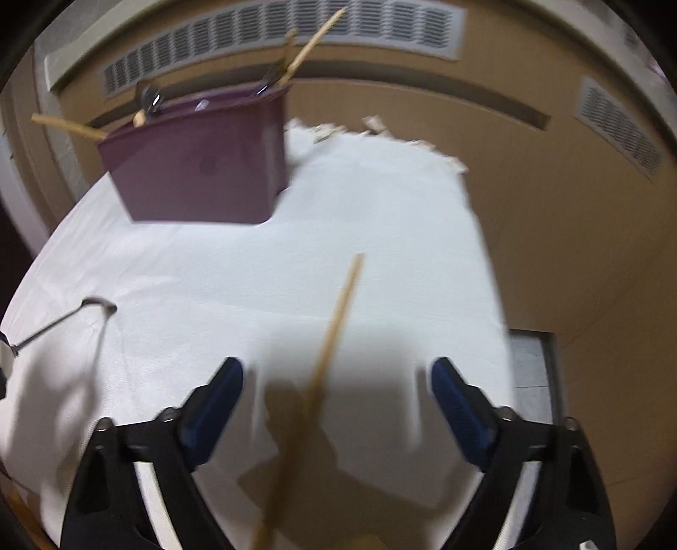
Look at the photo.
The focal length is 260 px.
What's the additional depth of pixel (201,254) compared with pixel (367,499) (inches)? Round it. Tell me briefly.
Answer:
My estimate is 4 inches.
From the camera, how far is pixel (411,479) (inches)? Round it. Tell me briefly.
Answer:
Roughly 4 inches.
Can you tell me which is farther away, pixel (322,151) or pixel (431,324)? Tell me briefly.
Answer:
Pixel (322,151), I'd say.
